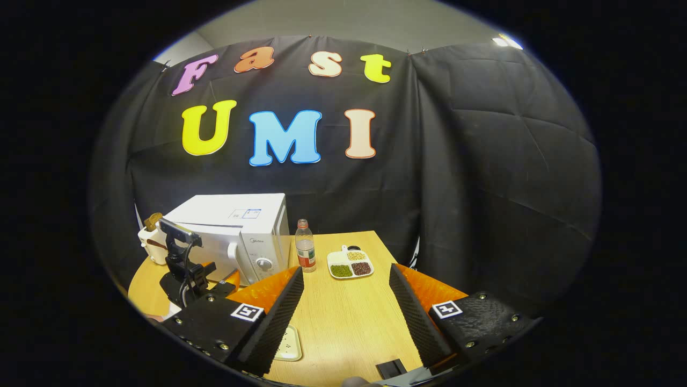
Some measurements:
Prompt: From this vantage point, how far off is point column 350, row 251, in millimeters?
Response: Depth: 635 millimeters.

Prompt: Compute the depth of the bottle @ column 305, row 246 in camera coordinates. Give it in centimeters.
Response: Depth: 49.1 centimeters.

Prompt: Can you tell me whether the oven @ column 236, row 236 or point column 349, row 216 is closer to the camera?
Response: It's the oven @ column 236, row 236.

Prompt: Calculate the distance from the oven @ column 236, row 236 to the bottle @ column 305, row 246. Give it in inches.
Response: Best guess: 8.4 inches.

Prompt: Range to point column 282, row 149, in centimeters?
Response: That's 73.2 centimeters.

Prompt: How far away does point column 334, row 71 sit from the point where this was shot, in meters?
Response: Approximately 0.671 meters.

